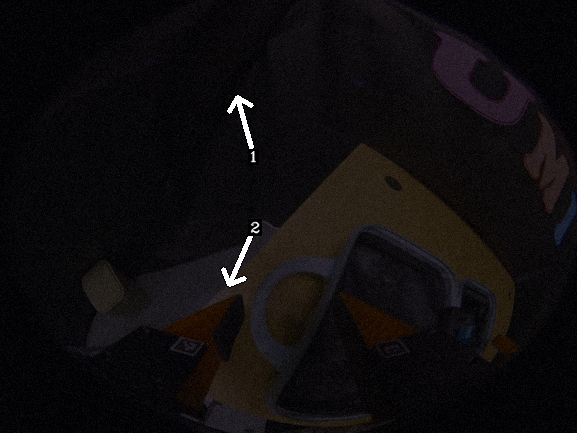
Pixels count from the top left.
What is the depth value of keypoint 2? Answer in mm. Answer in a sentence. Keypoint 2 sits about 221 mm away.
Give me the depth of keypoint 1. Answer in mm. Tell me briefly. Roughly 457 mm.
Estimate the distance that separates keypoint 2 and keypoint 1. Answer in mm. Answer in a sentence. That's roughly 555 mm.
